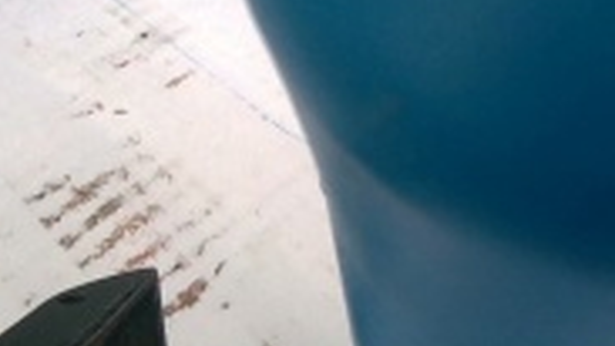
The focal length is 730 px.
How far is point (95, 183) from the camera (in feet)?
0.82

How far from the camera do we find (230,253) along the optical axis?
22.2cm

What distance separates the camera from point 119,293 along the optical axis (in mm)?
89

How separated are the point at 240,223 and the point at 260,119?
0.149ft

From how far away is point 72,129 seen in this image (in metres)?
0.27

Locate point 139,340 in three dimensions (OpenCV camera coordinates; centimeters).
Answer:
(-1.9, 2.0, 8.8)

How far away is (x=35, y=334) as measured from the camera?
0.08 m

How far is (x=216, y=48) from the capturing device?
28.9cm

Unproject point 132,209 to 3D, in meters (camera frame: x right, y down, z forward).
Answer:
(-0.053, 0.012, 0.240)

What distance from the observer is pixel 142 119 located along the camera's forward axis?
267 millimetres

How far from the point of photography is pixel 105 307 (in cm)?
8.6

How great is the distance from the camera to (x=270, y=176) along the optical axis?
241 mm

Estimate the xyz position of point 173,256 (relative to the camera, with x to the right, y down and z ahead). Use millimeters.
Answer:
(-38, 25, 224)
